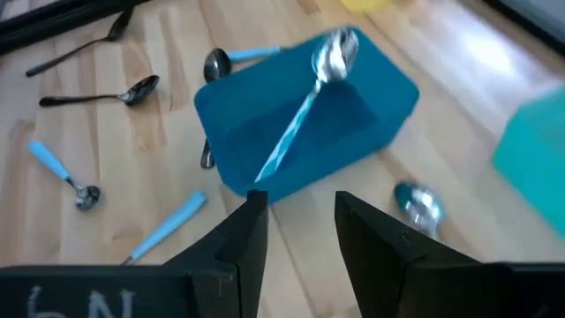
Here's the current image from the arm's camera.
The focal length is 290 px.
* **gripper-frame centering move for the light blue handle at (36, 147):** 32.4 centimeters to the left and 5.9 centimeters down
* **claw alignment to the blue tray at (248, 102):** 4.7 centimeters to the left and 0.1 centimeters up
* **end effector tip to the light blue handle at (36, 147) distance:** 41.3 centimeters
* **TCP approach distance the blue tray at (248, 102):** 22.7 centimeters
